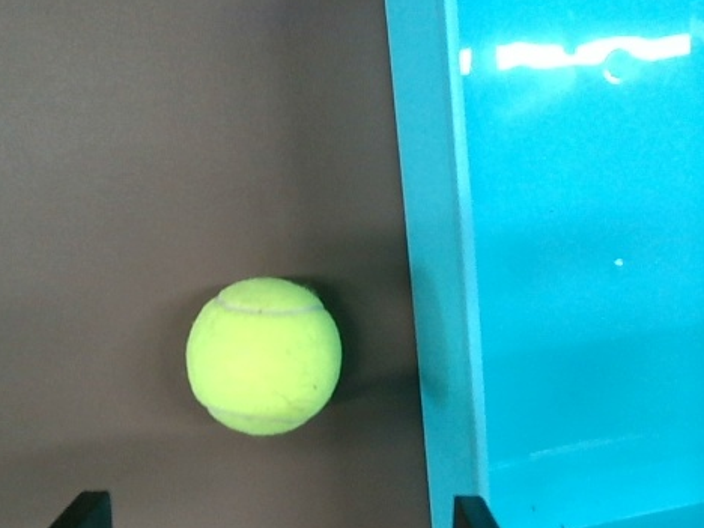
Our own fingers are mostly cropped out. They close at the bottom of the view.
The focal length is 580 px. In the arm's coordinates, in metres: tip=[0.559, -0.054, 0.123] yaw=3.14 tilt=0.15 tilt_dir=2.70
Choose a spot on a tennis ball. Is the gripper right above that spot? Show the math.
Tennis ball: at (264, 351)
Where the gripper would land: (273, 417)
Gap right in the image ≈ -0.003 m
Gap up in the image ≈ 0.027 m
Image right, in the arm's axes = (cos(yaw), sin(yaw)) = (cos(3.14), sin(3.14)) = (-1.000, 0.002)
Image up, in the arm's axes = (-sin(yaw), cos(yaw)) = (-0.002, -1.000)
Move = gap right × image right + gap up × image up = -0.003 × (-1.000, 0.002) + 0.027 × (-0.002, -1.000) = (0.003, -0.027) m
Target = tip + move = (0.559, -0.054) + (0.003, -0.027) = (0.562, -0.081) m
Length of the move = √(0.003² + (-0.027)²) = 0.027 m
Lined up (within 0.02 m)? 0.027 ≥ 0.02, so no
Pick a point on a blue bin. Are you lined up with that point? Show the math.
Blue bin: at (600, 88)
Where the gripper would land: (273, 417)
Gap right in the image ≈ 0.164 m
Gap up in the image ≈ 0.136 m
Image right, in the arm's axes = (cos(yaw), sin(yaw)) = (cos(3.14), sin(3.14)) = (-1.000, 0.002)
Image up, in the arm's axes = (-sin(yaw), cos(yaw)) = (-0.002, -1.000)
Move = gap right × image right + gap up × image up = 0.164 × (-1.000, 0.002) + 0.136 × (-0.002, -1.000) = (-0.164, -0.136) m
Target = tip + move = (0.559, -0.054) + (-0.164, -0.136) = (0.395, -0.190) m
Length of the move = √((-0.164)² + (-0.136)²) = 0.213 m
Lined up (within 0.02 m)? 0.213 ≥ 0.02, so no
